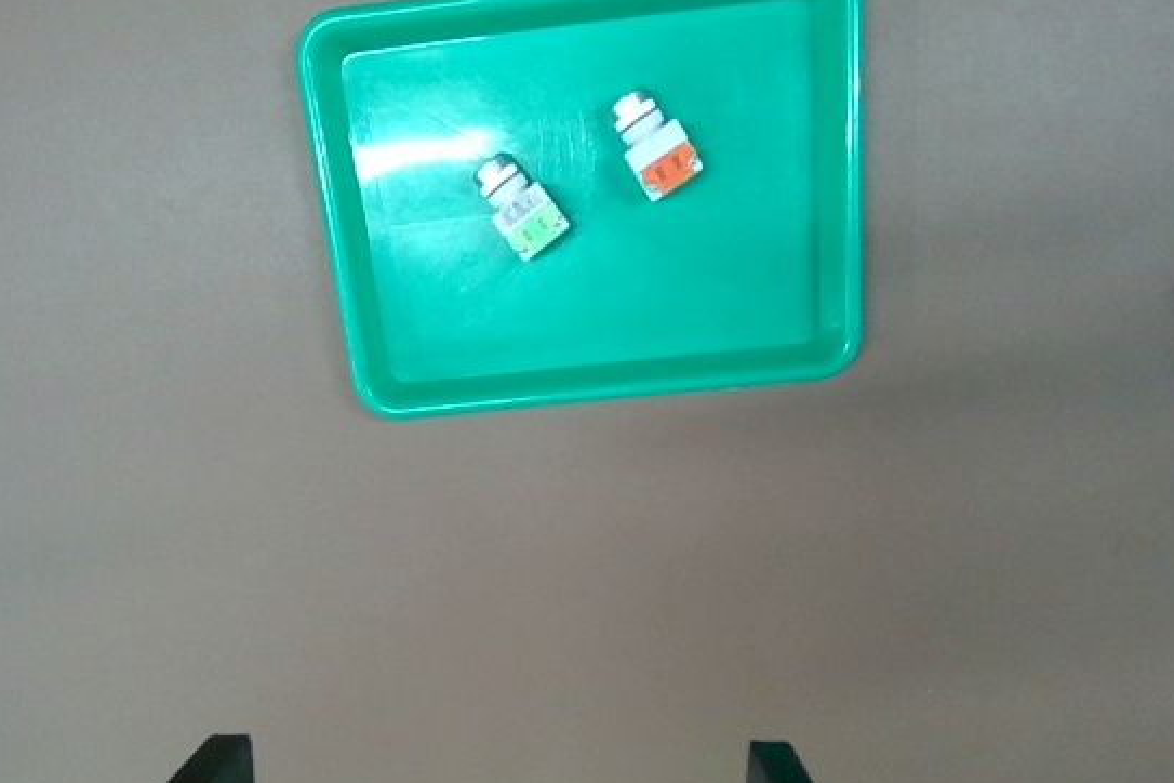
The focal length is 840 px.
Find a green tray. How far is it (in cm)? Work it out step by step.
Pixel: (716, 286)
Endpoints: (328, 221), (856, 159)
Size in the image = √((856 − 328)² + (221 − 159)²) = 532 px
True size ≈ 33.3 cm
Depth = focal length × true size ÷ size in the image = 840 × 33.3 ÷ 532 = 52.6 cm
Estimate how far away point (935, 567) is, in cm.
61.8
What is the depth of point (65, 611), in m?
0.65
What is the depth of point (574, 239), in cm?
55.5
